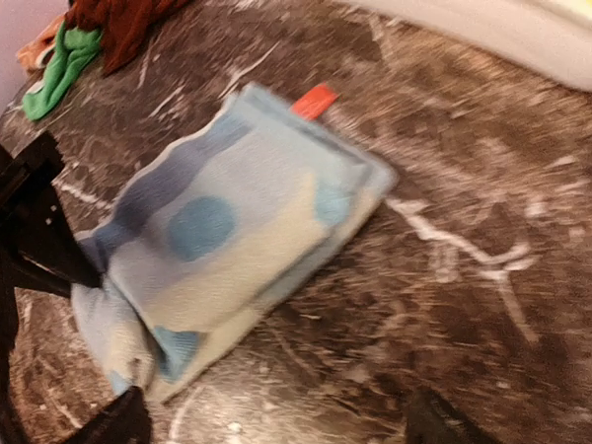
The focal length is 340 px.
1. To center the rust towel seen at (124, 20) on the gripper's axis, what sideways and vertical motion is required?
Left by 184 millimeters; up by 184 millimeters
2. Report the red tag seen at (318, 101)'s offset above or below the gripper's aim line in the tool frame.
Up by 77 millimeters
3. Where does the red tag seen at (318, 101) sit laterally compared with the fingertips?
Right by 28 millimeters
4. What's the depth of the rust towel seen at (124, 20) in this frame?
319 millimeters
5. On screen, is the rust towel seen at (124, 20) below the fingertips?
No
